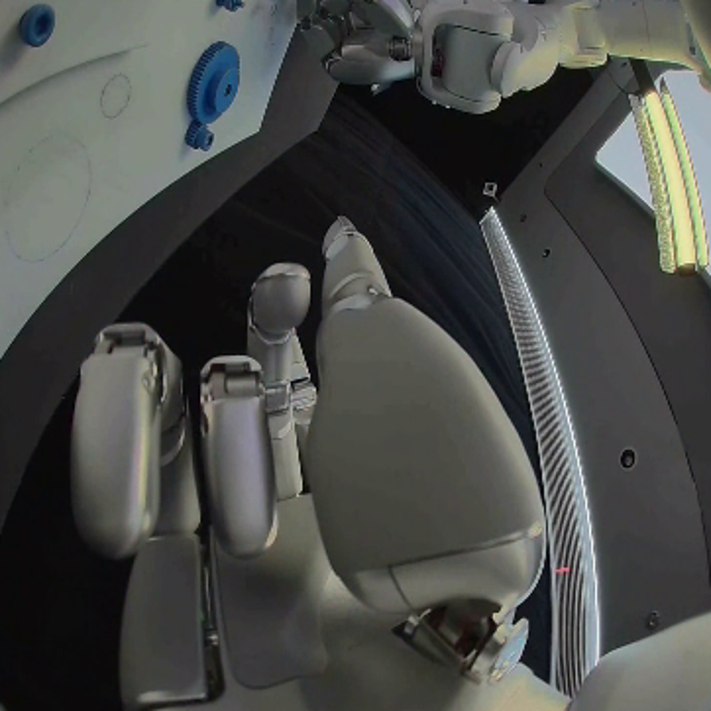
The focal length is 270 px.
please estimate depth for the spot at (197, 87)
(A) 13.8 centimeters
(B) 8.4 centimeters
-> A
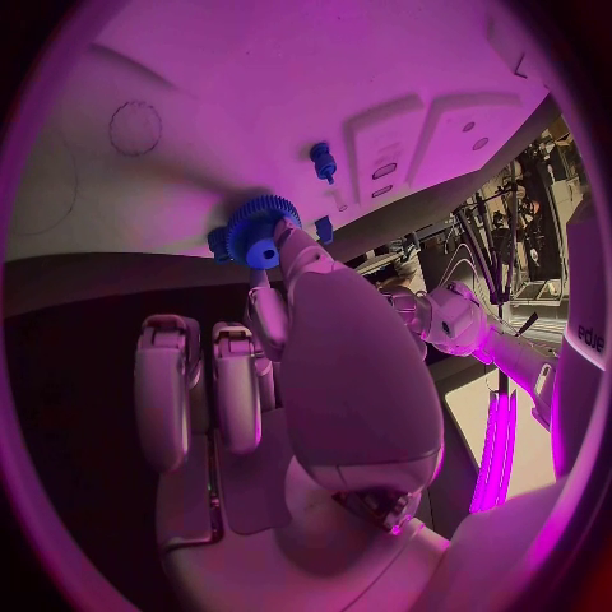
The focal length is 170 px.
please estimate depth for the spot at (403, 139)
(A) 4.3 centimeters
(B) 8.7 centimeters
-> B
